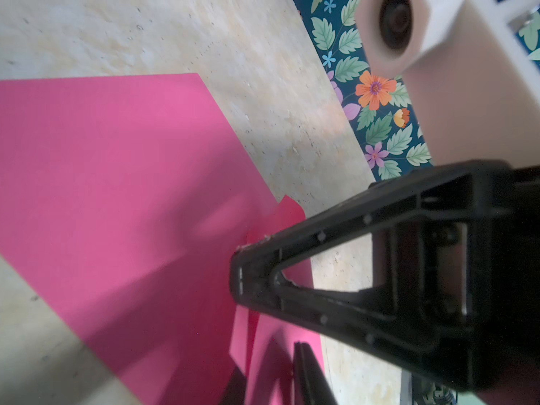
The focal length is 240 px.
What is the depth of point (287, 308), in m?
0.078
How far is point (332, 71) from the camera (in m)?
0.616
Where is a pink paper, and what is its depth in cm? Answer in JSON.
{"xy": [103, 178], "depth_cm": 10.2}
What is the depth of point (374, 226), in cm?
7.6
